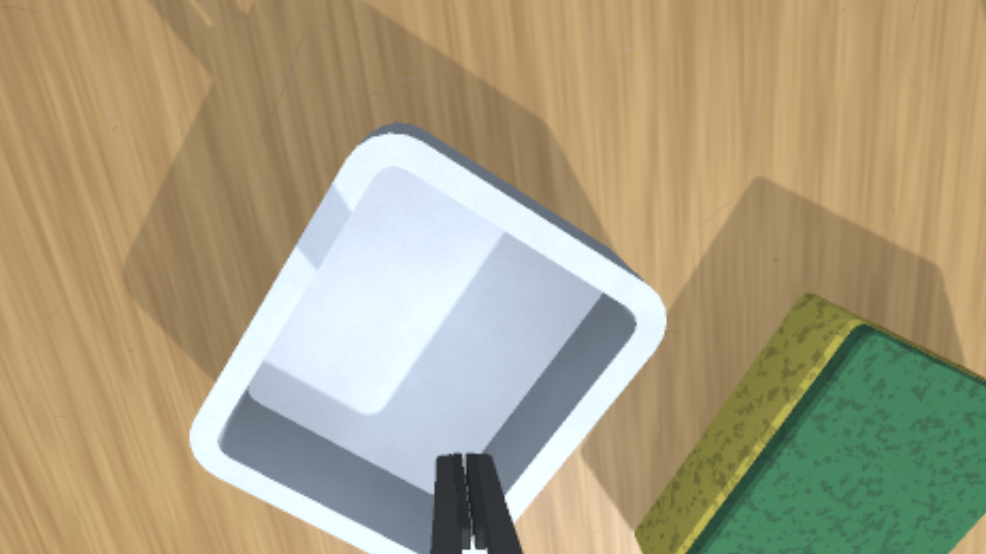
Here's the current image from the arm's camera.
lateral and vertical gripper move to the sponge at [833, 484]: Right 108 mm, down 26 mm.
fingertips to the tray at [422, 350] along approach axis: 53 mm.
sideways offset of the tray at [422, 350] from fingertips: Left 9 mm.
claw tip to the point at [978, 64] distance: 178 mm.
